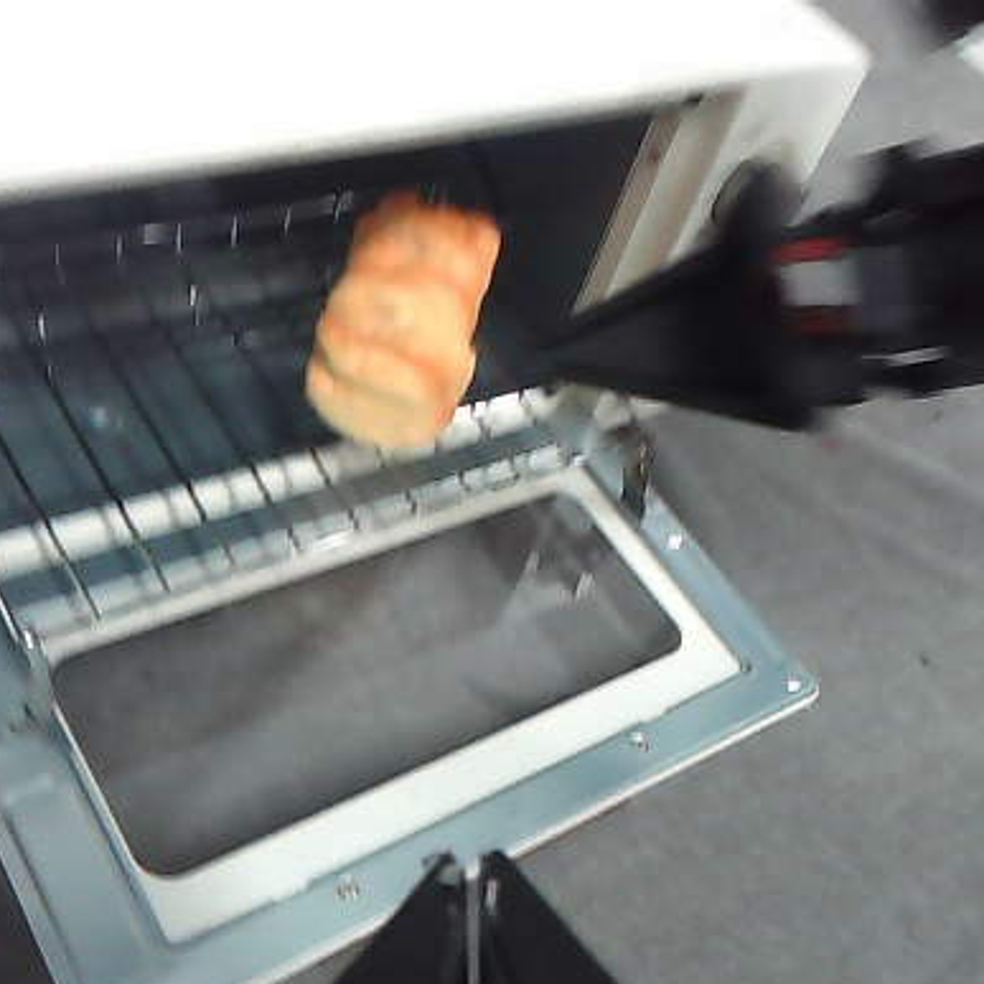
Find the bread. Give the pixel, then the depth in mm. (400,321), 389 millimeters
